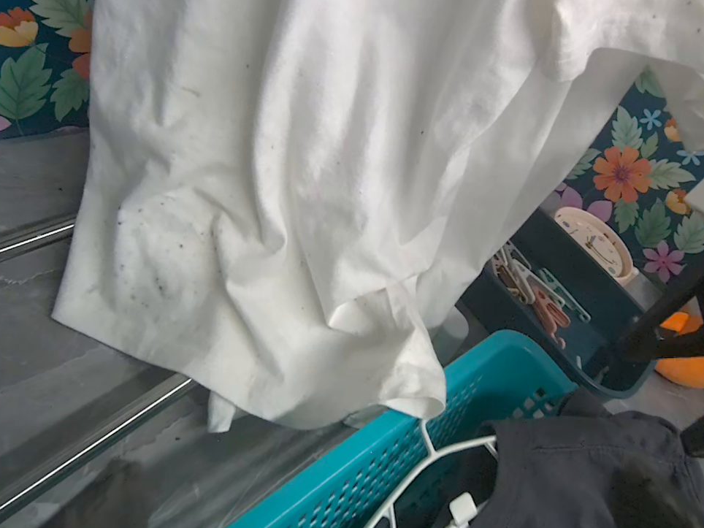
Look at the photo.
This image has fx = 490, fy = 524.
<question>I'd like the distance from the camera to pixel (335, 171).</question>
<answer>348 mm.</answer>
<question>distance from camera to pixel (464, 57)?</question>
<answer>286 mm.</answer>
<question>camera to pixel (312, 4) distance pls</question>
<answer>278 mm.</answer>
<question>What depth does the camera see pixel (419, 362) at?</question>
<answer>320 mm.</answer>
